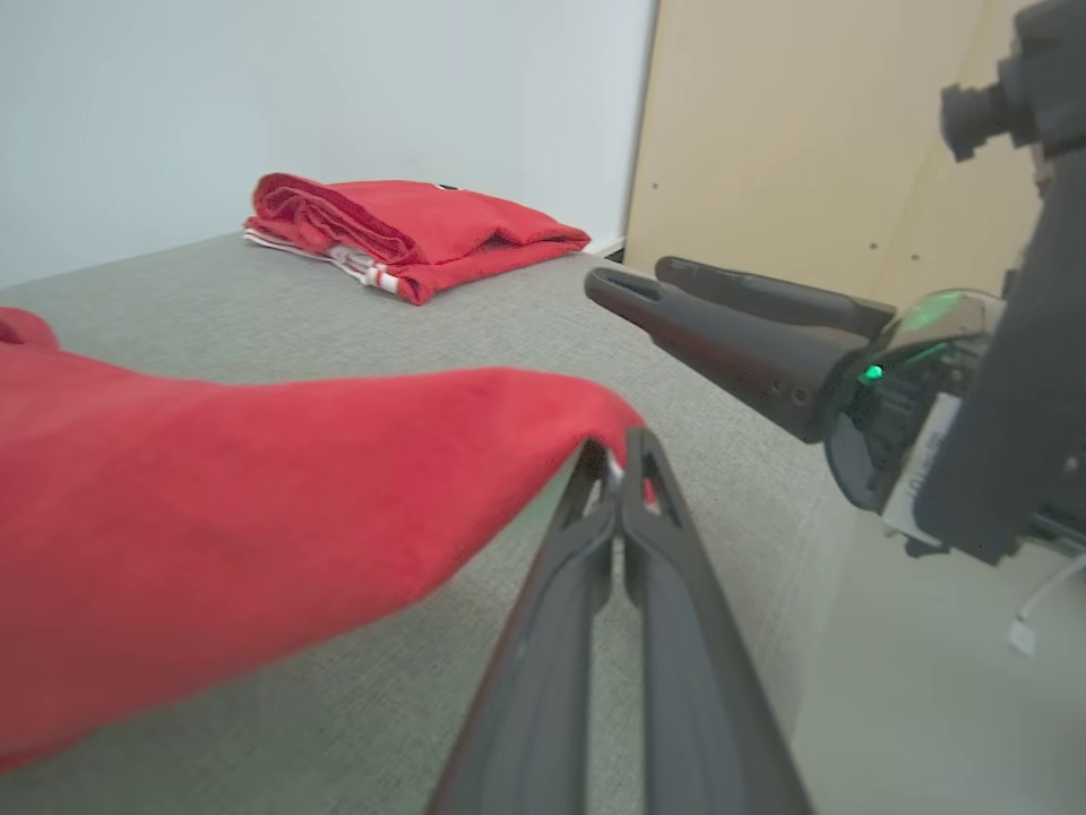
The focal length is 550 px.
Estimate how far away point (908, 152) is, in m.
1.07
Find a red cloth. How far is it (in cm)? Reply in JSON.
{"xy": [451, 236], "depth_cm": 38.1}
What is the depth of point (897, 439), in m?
0.12
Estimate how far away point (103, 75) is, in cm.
42.3
